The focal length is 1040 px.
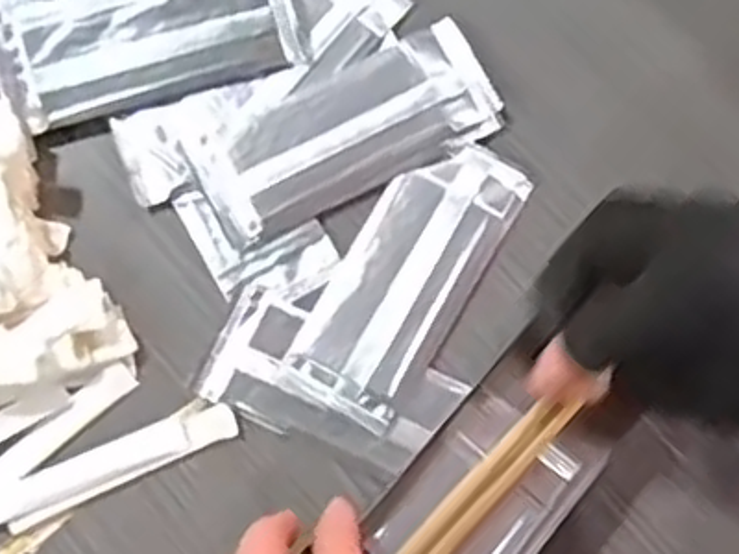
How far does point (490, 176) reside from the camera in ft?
1.400

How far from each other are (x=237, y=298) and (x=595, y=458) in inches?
5.95

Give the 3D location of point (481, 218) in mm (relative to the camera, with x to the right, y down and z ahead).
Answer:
(45, -24, 420)

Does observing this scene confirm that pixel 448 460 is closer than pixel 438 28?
Yes

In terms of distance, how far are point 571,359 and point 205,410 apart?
0.140 metres

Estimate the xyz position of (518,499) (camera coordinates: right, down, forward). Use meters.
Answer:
(0.054, 0.081, 0.380)

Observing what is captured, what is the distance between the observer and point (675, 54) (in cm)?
43.8

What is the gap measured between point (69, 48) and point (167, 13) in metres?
0.043

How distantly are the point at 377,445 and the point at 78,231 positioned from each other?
5.86 inches

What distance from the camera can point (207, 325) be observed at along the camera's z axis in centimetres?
41.0

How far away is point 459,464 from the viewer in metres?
0.381

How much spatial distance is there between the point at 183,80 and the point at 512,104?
137mm

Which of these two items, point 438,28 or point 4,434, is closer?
point 4,434

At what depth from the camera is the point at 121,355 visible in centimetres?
40.3

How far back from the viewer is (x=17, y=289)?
1.271 ft

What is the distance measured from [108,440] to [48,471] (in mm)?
25

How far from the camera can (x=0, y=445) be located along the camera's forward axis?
0.396m

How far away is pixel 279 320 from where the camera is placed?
0.409 metres

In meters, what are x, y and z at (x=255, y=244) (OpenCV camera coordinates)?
(-0.045, -0.013, 0.416)

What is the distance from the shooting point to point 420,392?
407mm
